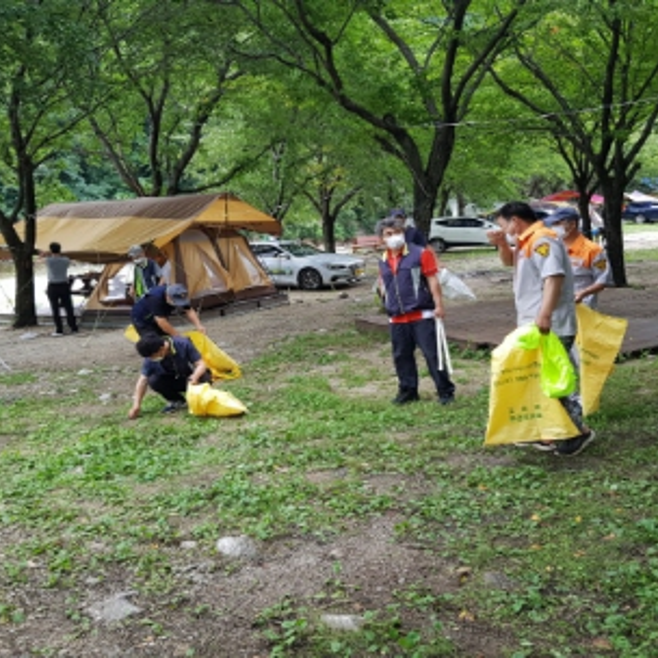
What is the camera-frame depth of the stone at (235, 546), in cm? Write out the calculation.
Edges: (215, 548), (256, 545)
Real size parallel to the image plane: about 20.1 cm
Size in pixels = sqrt((256 - 215)^2 + (548 - 545)^2) = 41 px
Focal length: about 880 px
Distance = focal length * real size / size in pixels = 880 * 20.1 / 41 = 431.4 cm
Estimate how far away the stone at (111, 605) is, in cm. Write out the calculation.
Edges: (87, 612), (134, 593)
Real size parallel to the image plane: about 21.7 cm
Size in pixels = sqrt((134 - 87)^2 + (612 - 593)^2) = 51 px
Distance = focal length * real size / size in pixels = 880 * 21.7 / 51 = 374.4 cm
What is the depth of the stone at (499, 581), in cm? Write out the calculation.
Edges: (483, 578), (512, 582)
Real size parallel to the image plane: about 12.8 cm
Size in pixels = sqrt((512 - 483)^2 + (582 - 578)^2) = 29 px
Distance = focal length * real size / size in pixels = 880 * 12.8 / 29 = 388.4 cm
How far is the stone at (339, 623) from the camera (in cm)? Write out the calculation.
Edges: (320, 621), (364, 622)
Real size parallel to the image plane: about 17.3 cm
Size in pixels = sqrt((364 - 320)^2 + (622 - 621)^2) = 44 px
Distance = focal length * real size / size in pixels = 880 * 17.3 / 44 = 346.0 cm
